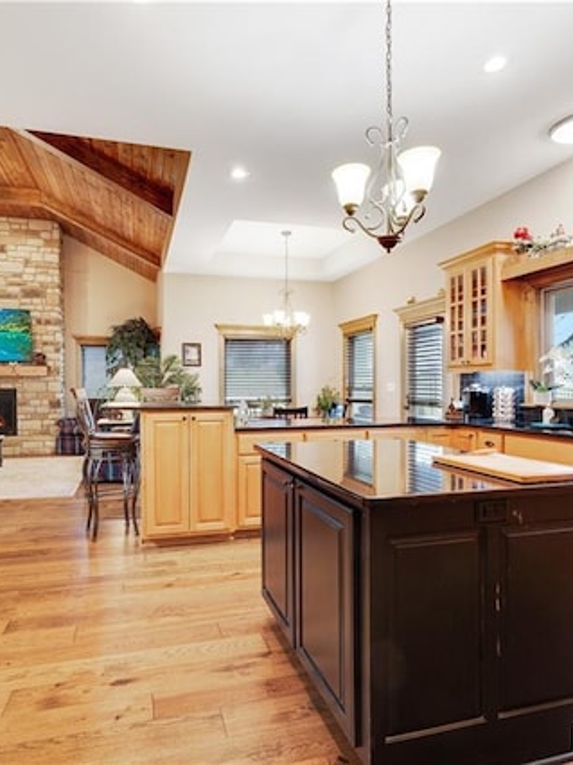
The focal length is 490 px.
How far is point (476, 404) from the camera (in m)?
4.551
